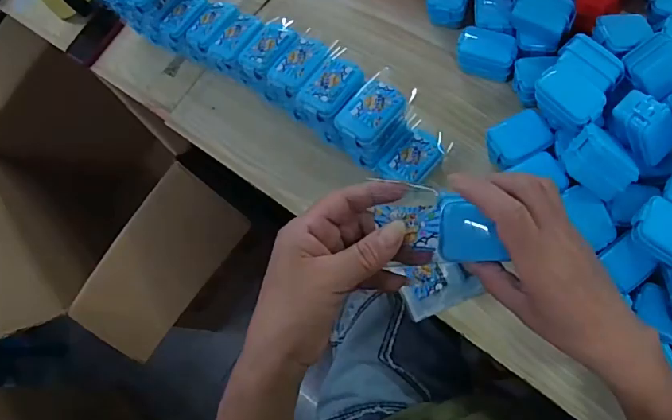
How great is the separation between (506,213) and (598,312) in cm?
8.3

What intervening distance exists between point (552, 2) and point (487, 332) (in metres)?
0.326

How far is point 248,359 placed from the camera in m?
0.294

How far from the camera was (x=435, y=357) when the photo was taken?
0.537 metres

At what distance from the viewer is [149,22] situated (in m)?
0.512

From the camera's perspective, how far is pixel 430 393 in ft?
1.620

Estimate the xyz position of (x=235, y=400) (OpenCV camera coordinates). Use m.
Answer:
(-0.069, 0.124, 0.302)

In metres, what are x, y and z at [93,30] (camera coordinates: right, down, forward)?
(-0.385, -0.301, 0.675)

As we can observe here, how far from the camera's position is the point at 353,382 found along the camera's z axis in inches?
20.15

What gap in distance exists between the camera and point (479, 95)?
1.596 feet

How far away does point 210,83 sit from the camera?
57.7 cm

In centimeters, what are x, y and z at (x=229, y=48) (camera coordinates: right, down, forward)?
(-10.8, -16.6, 47.1)

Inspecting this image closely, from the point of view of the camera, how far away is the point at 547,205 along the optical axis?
269mm

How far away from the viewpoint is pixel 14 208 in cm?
88.2
